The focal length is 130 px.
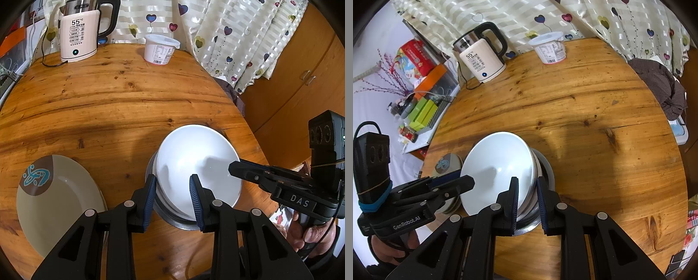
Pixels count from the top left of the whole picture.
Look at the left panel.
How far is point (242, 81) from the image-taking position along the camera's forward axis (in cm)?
81.6

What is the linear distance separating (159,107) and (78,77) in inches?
9.75

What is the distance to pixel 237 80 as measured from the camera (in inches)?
33.02

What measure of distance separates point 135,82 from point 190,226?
324 mm

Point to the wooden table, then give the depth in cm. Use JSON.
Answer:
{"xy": [108, 97], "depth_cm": 25.0}

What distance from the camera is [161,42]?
305 millimetres

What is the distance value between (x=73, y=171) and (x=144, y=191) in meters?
0.110

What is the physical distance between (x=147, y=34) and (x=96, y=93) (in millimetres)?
279

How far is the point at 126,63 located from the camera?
1.117 feet

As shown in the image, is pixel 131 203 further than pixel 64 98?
No

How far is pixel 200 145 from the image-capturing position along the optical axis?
17.6 centimetres

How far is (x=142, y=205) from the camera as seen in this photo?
78mm

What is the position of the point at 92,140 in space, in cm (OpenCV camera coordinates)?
(-13.2, -0.7, 19.4)

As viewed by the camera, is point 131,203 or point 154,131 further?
point 154,131

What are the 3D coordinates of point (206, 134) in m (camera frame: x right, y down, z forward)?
(0.046, -0.013, 0.172)

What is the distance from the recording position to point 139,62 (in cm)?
36.6

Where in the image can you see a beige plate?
(56, 202)

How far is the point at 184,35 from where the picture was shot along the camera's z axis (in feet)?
1.603

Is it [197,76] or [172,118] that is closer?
[172,118]
